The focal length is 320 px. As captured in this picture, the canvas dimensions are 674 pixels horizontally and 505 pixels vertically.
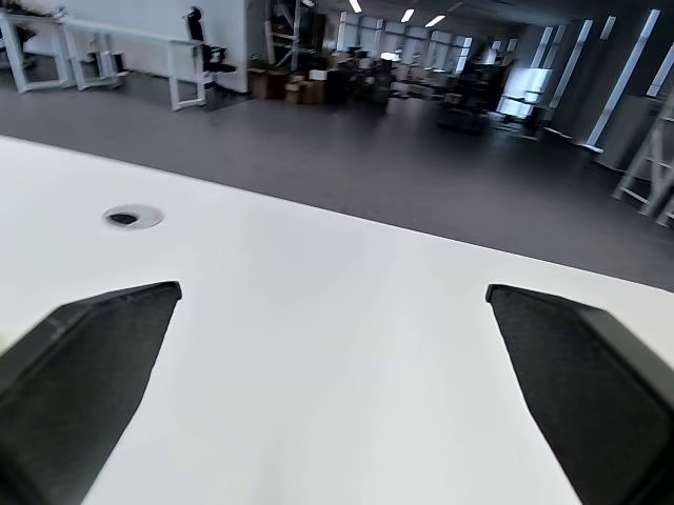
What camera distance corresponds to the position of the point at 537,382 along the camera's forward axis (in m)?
0.076

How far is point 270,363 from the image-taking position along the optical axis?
0.806 ft

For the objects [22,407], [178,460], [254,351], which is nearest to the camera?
[22,407]

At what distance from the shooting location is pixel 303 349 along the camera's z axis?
262 mm

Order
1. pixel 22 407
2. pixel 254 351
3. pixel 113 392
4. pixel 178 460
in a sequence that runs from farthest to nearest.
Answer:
1. pixel 254 351
2. pixel 178 460
3. pixel 113 392
4. pixel 22 407

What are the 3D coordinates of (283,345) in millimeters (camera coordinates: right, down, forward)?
(-43, 62, 261)

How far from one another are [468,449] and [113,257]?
0.344 meters

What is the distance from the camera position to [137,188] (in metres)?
0.418

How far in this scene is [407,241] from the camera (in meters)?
0.435

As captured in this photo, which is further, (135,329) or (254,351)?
(254,351)

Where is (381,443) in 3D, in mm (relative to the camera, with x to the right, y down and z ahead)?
(30, 115, 211)

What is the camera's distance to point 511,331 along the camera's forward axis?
0.088 m

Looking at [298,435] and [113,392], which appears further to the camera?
[298,435]

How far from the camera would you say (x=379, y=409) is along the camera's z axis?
0.756 feet

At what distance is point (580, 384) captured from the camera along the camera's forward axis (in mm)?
62

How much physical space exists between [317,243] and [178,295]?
29.7cm

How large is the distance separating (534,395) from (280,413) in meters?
0.176

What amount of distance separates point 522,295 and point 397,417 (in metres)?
0.175

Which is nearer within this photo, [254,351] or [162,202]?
[254,351]

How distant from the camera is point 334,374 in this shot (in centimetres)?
24.9

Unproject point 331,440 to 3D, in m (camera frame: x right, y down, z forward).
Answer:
(-0.004, 0.111, 0.207)

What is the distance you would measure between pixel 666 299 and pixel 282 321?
20.16 inches

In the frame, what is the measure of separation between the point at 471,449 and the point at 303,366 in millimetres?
129
